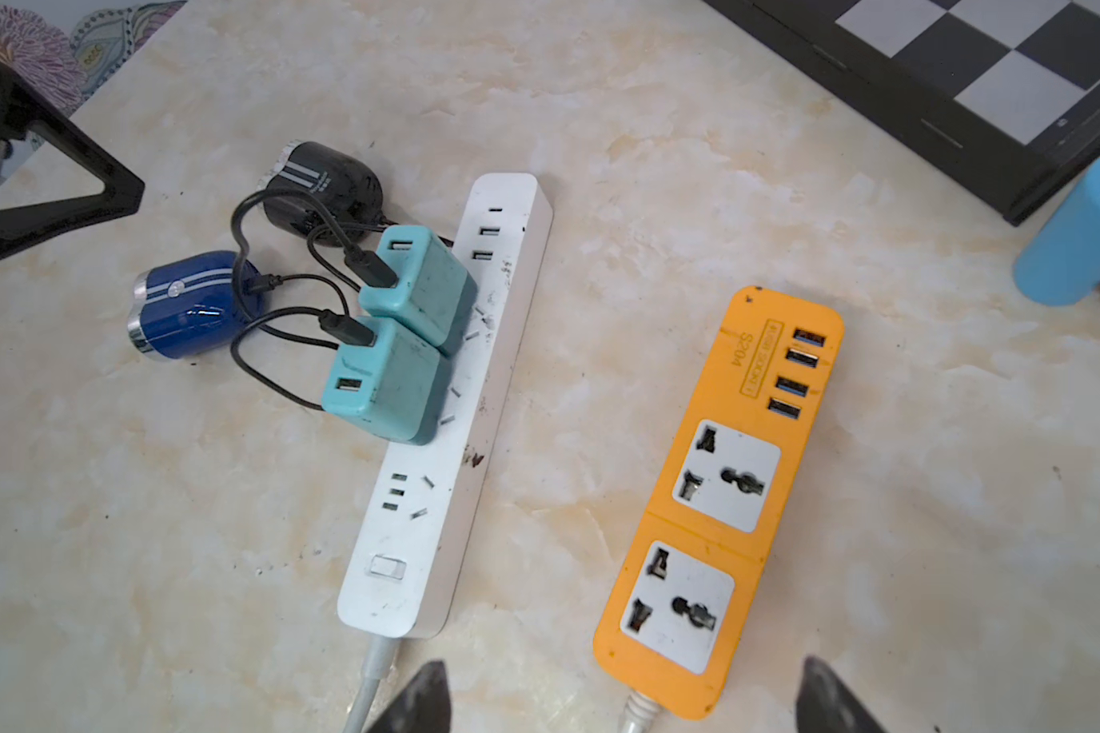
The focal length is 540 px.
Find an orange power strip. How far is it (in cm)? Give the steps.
Location: (701, 524)
Opposite edges: (618, 572), (747, 616)
Apparent span = sqrt((747 - 618)**2 + (616 - 572)**2) = 136 px
Physical span ~ 5.0 cm
Distance from the camera = focal length * physical span / apparent span = 540 * 5.0 / 136 = 19.9 cm
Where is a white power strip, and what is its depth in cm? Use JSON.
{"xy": [445, 468], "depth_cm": 24.4}
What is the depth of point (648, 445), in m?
0.254
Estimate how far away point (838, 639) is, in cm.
21.1
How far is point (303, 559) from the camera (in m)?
0.272
